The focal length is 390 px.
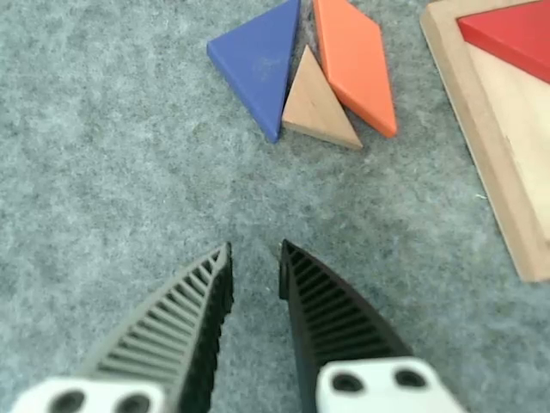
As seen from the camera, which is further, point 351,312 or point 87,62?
point 87,62

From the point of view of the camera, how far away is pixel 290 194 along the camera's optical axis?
6.13 inches

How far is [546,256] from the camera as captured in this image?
0.145 meters

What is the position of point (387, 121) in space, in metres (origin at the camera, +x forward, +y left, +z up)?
(0.155, -0.045, 0.034)

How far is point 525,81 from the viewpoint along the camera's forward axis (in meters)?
0.167

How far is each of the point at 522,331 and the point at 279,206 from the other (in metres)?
0.103

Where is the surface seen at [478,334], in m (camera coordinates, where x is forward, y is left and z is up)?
(0.146, -0.077, -0.047)

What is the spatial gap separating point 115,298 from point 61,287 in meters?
0.021

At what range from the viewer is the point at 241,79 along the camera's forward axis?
0.508 ft

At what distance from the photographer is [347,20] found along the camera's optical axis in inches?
6.34

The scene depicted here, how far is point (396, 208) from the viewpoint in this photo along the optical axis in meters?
0.156

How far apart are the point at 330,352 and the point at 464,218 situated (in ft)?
0.319

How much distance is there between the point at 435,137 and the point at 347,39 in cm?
5.4

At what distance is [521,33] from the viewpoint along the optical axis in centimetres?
16.4

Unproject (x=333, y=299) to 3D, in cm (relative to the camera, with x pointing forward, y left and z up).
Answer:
(10.7, -1.6, -2.5)

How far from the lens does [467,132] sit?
0.161 m

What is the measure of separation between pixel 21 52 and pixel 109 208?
0.263 ft

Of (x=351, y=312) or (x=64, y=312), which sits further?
(x=64, y=312)

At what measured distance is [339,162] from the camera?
0.522ft

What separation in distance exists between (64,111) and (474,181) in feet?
0.562

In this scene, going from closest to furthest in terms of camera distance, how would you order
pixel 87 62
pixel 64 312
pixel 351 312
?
1. pixel 351 312
2. pixel 64 312
3. pixel 87 62

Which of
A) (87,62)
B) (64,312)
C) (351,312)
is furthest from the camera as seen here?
(87,62)

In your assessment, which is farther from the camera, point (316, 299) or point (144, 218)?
point (144, 218)
